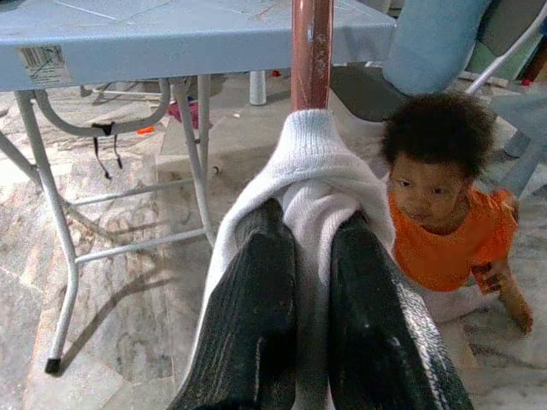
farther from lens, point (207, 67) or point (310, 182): point (207, 67)
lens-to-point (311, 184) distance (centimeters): 8
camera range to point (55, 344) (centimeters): 79
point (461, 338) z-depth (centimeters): 89
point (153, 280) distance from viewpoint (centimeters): 97
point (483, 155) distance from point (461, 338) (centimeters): 57
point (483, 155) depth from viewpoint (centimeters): 55
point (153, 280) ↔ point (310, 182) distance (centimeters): 98
